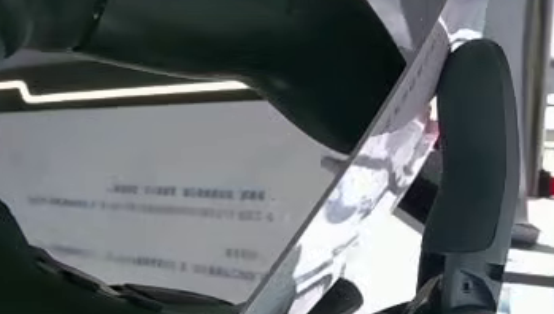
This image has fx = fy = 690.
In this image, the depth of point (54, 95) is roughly 499.0 cm.
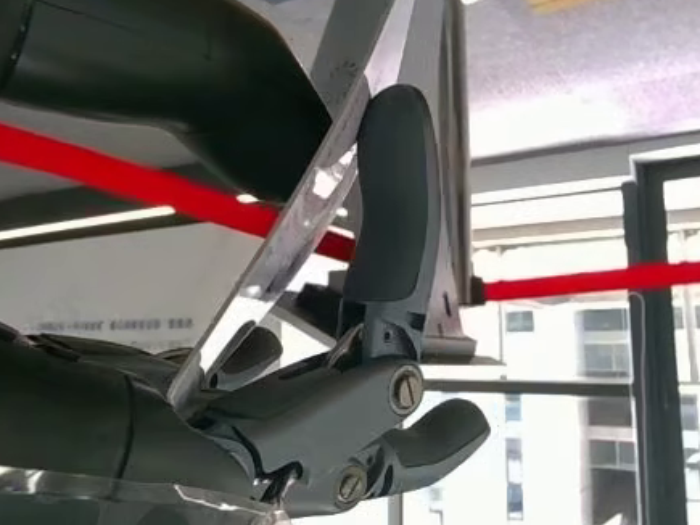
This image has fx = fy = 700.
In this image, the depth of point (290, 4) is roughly 198.1 cm.
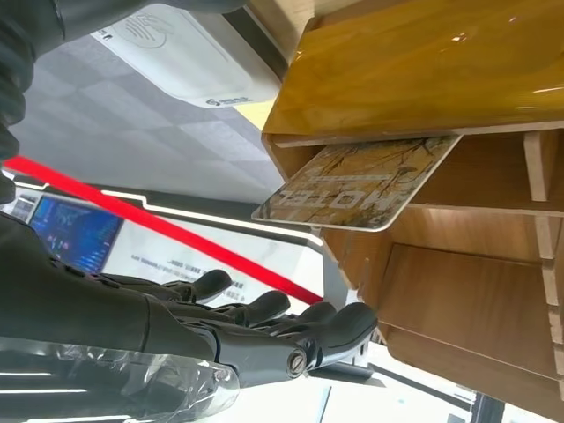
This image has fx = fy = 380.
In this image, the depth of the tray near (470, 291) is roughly 20.6 cm.
